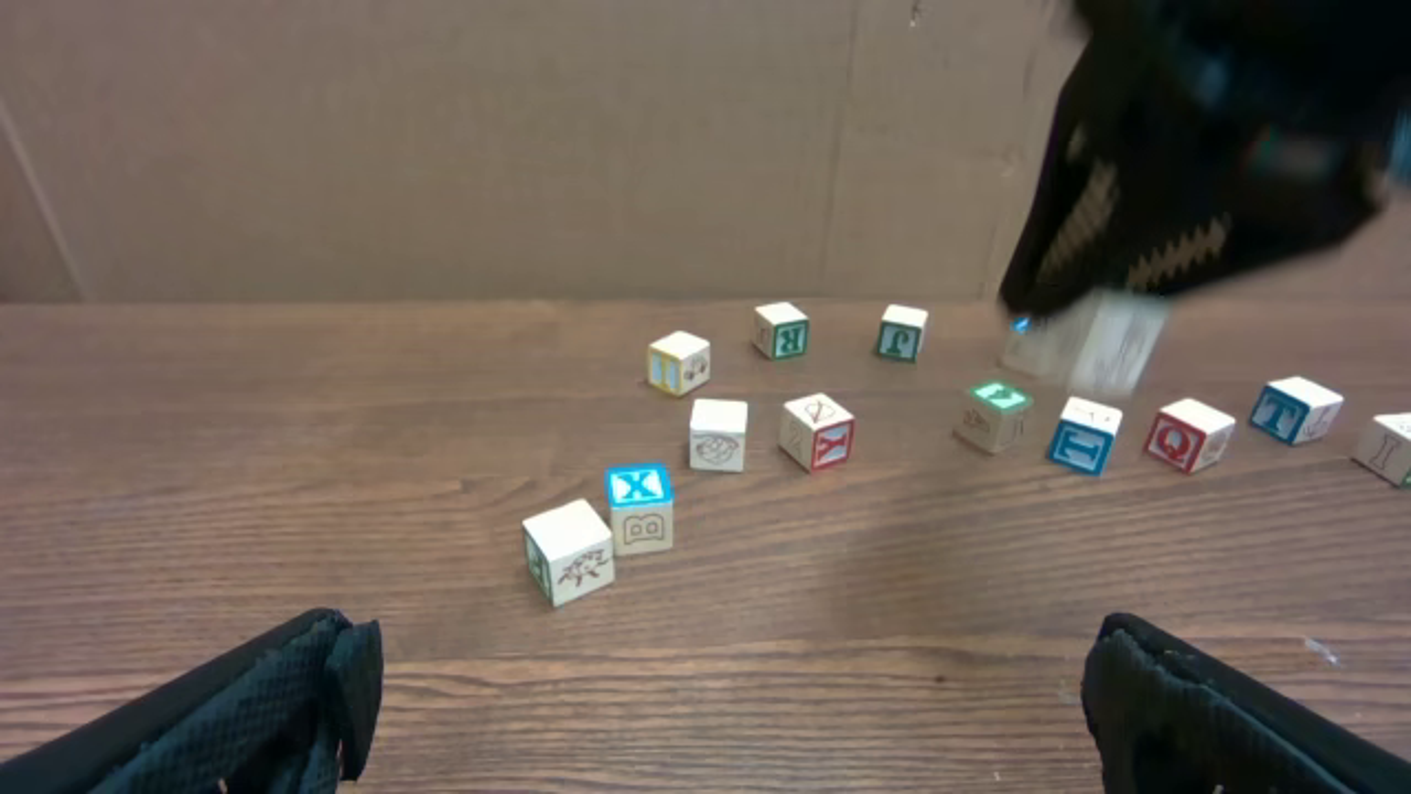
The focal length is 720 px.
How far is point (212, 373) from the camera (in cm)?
49.0
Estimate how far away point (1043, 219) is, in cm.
23.8
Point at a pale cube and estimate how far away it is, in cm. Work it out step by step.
Pixel: (717, 415)
Opposite edges: (717, 400), (717, 470)
Size in the image = 470 - 400 = 70 px
Actual size ≈ 4.0 cm
Depth = focal length * actual size / size in the image = 720 * 4.0 / 70 = 41.1 cm
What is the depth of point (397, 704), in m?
0.272
